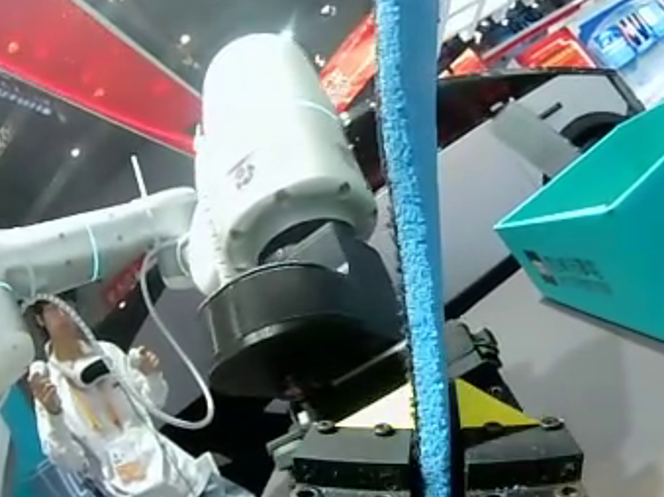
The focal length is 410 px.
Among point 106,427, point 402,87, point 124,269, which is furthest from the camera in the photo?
point 106,427

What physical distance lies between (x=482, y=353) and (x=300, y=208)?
0.12 metres

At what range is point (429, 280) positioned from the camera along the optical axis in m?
0.07

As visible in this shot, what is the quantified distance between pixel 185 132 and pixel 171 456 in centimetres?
573.5

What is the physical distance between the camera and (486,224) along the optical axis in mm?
2451

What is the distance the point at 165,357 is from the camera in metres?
2.81

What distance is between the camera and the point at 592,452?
233 mm

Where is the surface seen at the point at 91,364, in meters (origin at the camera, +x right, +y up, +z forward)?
(-0.897, -0.409, 1.283)

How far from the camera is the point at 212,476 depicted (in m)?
1.33

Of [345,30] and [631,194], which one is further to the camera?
[345,30]

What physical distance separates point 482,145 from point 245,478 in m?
2.63

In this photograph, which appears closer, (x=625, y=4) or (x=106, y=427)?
(x=106, y=427)

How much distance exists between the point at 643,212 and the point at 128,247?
667mm

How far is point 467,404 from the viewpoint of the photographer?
9.3cm

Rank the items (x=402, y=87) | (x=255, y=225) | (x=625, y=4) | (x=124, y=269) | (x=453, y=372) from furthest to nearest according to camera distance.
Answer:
(x=625, y=4) > (x=124, y=269) > (x=255, y=225) > (x=453, y=372) > (x=402, y=87)

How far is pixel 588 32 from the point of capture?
5.07 m

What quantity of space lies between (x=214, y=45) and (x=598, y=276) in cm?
659.9

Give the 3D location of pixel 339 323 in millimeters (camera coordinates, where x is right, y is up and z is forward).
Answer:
(2, -27, 151)

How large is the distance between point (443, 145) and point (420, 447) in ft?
8.55

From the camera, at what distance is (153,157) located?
623.4cm

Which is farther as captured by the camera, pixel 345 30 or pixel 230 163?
pixel 345 30

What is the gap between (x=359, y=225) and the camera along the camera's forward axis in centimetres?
23.8

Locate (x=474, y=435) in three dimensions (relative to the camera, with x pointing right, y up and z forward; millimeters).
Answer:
(28, -41, 79)
